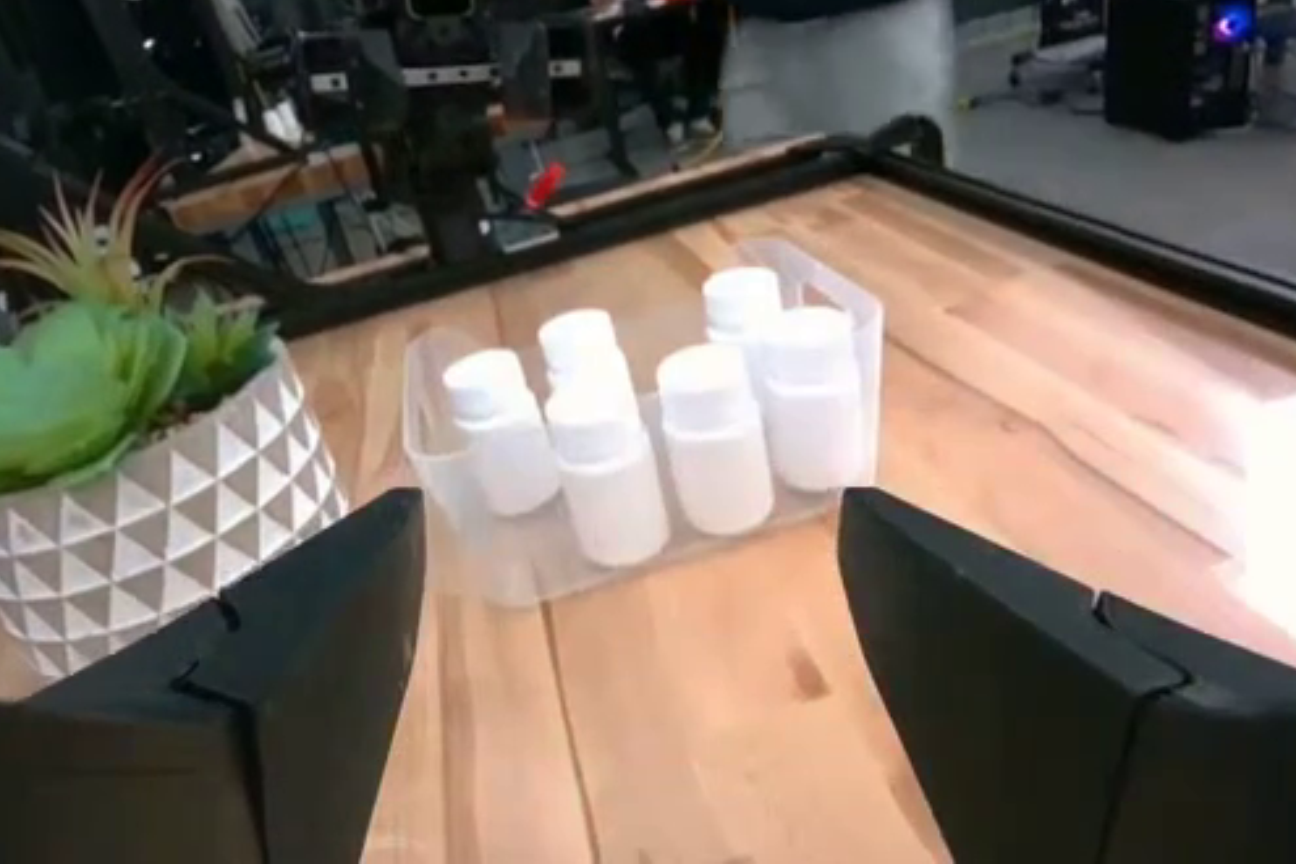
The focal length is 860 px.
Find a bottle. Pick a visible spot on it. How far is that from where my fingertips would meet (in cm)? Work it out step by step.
Where the fingertips would meet: pixel (655, 536), depth ≈ 10.9 cm
Bottle: pixel (713, 414), depth ≈ 30.4 cm
Ahead = object depth − fingertip depth = 30.4 − 10.9 = 19.5 cm
Right of the fingertips ≈ 3.9 cm
Down from the fingertips ≈ -1.0 cm
Straight-line distance = √(ahead² + right² + down²) = √(19.5² + 3.9² + (-1.0)²) = 19.9 cm
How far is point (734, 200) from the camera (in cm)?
76.5
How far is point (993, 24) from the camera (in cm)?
474.0
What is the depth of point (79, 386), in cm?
28.0
